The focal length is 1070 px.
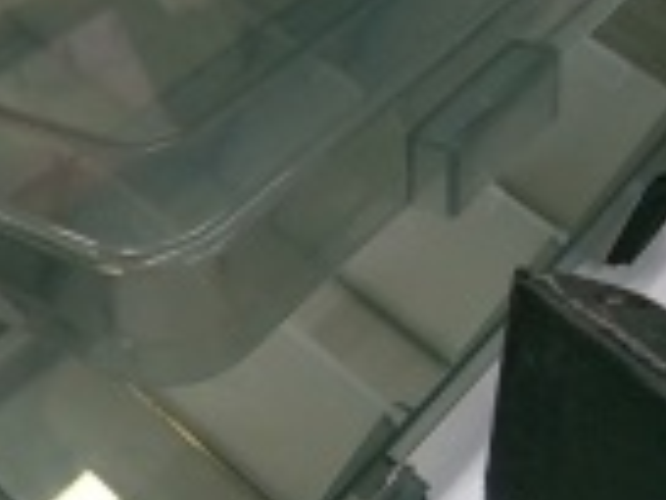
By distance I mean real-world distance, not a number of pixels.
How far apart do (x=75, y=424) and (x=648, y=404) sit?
0.117 metres

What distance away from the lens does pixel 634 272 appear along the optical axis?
246mm

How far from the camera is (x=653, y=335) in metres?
0.093

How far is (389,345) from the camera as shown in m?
0.212

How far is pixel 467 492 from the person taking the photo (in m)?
0.198

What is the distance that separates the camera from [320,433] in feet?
0.541

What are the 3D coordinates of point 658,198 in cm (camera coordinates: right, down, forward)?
(6.1, -0.9, 22.6)

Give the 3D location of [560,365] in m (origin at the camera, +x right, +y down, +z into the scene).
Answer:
(0.019, 0.010, 0.097)

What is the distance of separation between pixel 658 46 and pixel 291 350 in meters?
0.137

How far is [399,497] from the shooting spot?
15.4cm

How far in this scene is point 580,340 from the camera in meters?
0.094

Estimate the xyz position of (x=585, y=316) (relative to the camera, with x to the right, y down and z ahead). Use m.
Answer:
(0.020, 0.006, 0.095)

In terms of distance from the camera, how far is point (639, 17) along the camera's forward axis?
26.0 centimetres

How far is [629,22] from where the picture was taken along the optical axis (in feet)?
0.854
